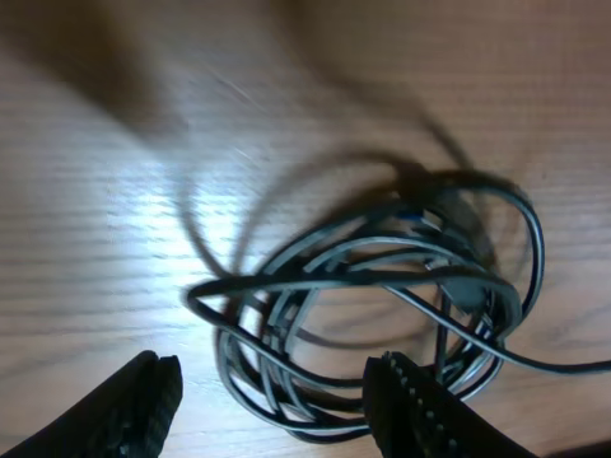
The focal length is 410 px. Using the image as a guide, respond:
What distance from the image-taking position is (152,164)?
12.6cm

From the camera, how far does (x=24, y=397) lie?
0.536 ft

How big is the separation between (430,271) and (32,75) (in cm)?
15.4

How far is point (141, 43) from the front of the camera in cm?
10.8

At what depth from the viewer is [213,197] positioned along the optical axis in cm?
13.8

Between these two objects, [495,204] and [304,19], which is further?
[495,204]

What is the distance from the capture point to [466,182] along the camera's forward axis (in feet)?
0.537

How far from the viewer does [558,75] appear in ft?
0.495

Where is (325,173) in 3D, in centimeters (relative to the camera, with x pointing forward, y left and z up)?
(14.6, -0.7, 1.9)

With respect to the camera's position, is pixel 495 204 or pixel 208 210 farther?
pixel 495 204

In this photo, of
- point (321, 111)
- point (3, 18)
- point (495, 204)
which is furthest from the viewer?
point (495, 204)

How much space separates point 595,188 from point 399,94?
11.1 centimetres

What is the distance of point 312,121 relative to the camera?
0.134 m

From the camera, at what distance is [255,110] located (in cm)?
12.6

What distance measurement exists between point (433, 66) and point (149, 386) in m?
0.124

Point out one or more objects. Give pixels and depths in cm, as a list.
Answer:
- coil (372,305): 19.0 cm

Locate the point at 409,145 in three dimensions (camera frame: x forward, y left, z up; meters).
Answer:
(0.149, -0.036, 0.029)

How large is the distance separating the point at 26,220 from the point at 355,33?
117 millimetres
